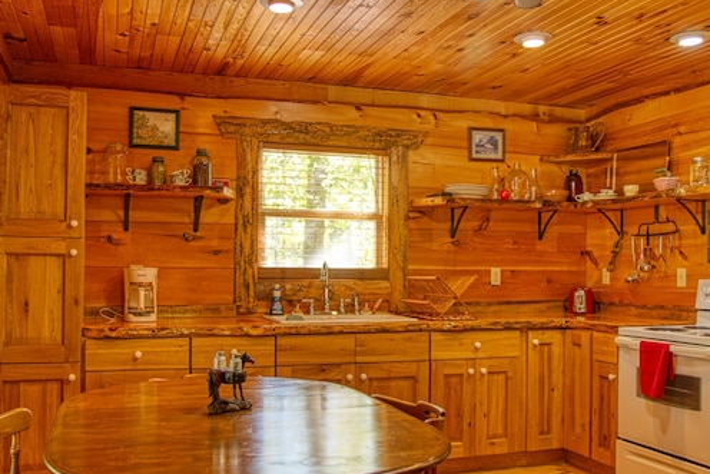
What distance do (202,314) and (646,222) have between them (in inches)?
111

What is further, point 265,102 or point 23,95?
point 265,102

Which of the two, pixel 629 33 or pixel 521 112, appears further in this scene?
pixel 521 112

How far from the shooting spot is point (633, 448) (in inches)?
142

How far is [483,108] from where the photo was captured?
187 inches

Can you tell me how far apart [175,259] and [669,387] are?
275cm

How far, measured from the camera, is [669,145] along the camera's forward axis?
4276 millimetres

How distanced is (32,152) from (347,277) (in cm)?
195

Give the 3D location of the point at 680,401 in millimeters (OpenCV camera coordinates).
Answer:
(1574, 796, 3340)

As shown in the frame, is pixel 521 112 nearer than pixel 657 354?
No

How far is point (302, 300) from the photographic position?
4236 millimetres

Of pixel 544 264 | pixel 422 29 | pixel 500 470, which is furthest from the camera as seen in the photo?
pixel 544 264

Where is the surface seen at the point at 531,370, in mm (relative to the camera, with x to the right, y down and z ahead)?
(1057, 797, 4123)

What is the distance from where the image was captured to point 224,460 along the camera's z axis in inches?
62.2

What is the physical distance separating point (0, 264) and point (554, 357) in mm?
3109

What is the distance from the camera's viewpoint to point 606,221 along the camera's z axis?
4721 mm

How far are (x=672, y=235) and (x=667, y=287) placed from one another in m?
0.31

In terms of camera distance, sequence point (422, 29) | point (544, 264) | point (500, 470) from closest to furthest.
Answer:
point (422, 29) < point (500, 470) < point (544, 264)

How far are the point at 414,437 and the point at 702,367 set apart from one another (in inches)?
80.9

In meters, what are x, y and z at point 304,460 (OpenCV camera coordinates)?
(-0.12, 0.52, 1.58)

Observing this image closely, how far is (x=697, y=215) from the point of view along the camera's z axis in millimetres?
4021

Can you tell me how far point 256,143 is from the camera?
166 inches

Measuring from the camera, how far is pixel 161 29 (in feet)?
11.1
